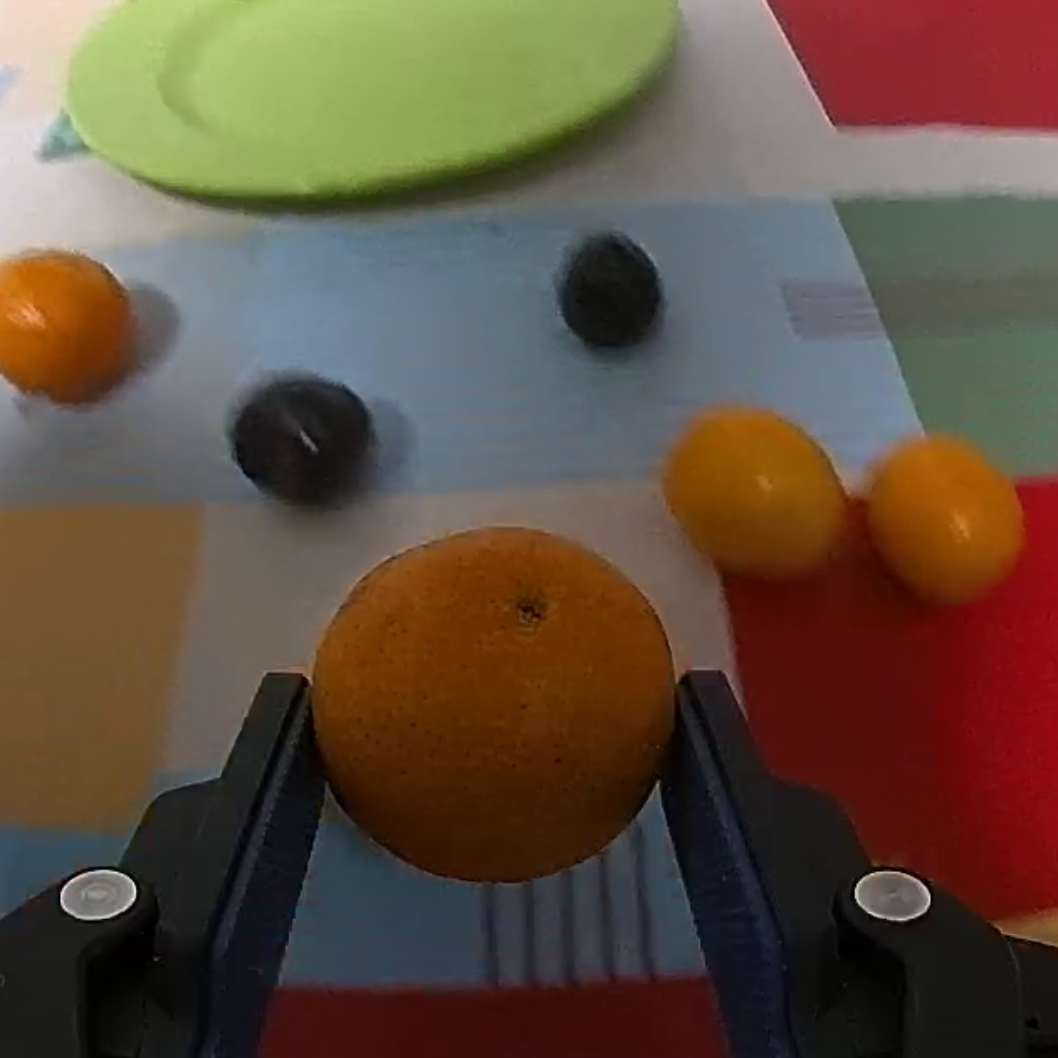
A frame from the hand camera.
**What gripper opening do I need for the large orange seen at [491, 679]?
A: 3.9cm
B: 28.0cm
C: 14.5cm
D: 7.5cm**
A

**Report the depth value at the large orange seen at [491, 679].
A: 5.3cm
B: 10.1cm**
B

**From the camera, how far is the green plate?
A: 63.4cm
B: 35.8cm
C: 112.4cm
D: 199.4cm**
B

**Tell me how far it is between the green plate seen at [370, 51] and the large orange seen at [491, 679].
A: 18.2cm
B: 30.6cm**
B

